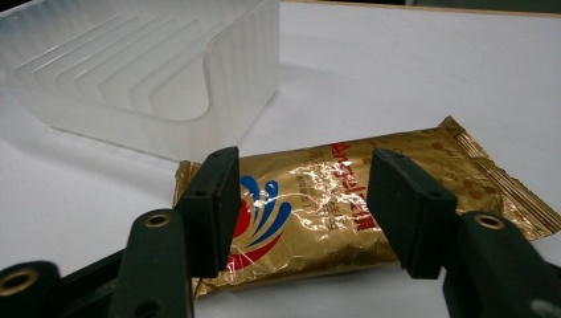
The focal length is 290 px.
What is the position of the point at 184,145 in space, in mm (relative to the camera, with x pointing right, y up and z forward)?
(-65, 9, 196)

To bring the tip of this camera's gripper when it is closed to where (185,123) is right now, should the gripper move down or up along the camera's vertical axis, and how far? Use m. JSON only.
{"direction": "up", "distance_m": 0.028}

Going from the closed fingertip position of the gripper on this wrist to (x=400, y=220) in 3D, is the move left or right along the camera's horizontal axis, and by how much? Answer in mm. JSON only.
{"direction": "right", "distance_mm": 26}

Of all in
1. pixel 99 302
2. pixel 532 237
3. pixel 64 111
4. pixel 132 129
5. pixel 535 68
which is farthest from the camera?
pixel 535 68

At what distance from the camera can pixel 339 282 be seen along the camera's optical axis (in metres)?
0.15

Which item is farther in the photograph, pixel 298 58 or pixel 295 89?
pixel 298 58

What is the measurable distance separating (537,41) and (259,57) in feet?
1.01

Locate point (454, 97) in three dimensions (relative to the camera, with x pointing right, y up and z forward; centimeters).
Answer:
(15.5, 5.5, 25.4)

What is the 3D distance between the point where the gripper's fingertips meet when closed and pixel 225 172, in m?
0.04

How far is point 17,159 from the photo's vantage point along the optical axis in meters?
0.25

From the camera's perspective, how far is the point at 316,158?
18.1cm

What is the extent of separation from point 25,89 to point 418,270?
0.989 feet

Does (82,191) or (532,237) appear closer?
(532,237)

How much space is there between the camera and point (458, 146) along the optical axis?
18.2 cm

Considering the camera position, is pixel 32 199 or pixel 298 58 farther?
pixel 298 58

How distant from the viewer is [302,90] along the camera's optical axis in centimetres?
28.2

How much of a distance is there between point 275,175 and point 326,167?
0.03m

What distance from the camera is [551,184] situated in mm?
183

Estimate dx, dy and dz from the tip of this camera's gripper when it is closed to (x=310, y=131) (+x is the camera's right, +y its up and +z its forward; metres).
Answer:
(0.016, 0.029, 0.126)

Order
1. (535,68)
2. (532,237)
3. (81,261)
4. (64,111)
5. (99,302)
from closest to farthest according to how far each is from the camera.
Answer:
(99,302), (532,237), (81,261), (64,111), (535,68)

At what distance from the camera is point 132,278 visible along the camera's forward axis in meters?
0.05

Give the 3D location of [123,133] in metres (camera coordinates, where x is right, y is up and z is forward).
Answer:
(-0.118, 0.019, 0.217)

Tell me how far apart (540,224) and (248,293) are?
0.15 m

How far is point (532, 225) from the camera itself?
0.464 ft

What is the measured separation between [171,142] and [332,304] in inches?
5.66

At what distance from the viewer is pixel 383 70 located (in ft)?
0.97

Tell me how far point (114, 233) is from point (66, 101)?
0.11 m
